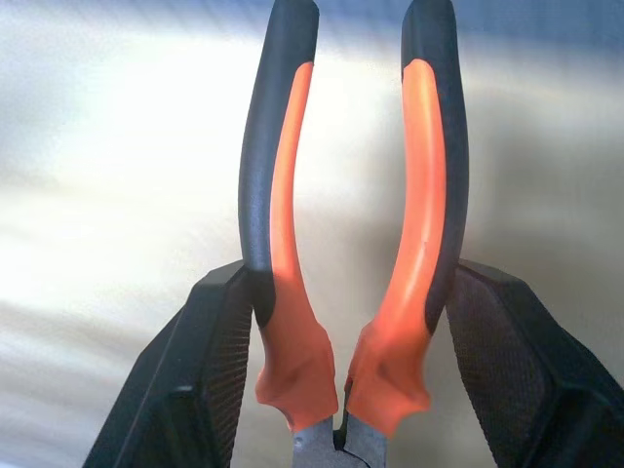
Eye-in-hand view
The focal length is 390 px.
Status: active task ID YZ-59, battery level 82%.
Is point (82, 27) nearer the camera than point (314, 389), or is it the reverse? Tell me briefly.
It looks like point (314, 389) is nearer.
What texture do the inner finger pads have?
The inner pads have a fine, ridged texture.
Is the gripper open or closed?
The gripper is open, with its fingers spread wide apart.
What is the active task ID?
YZ-59
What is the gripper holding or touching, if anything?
The orange-and-black handles of pliers
